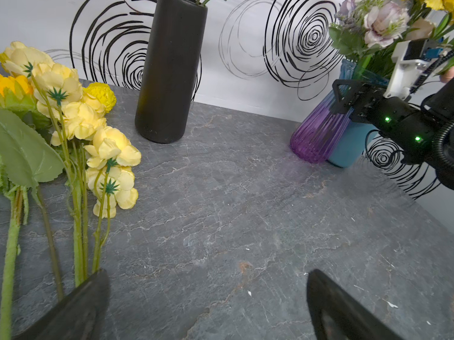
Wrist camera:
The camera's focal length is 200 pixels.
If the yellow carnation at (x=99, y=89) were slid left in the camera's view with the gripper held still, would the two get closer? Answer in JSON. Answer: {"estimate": "no"}
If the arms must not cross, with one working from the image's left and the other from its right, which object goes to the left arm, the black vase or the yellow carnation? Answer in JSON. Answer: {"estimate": "the yellow carnation"}
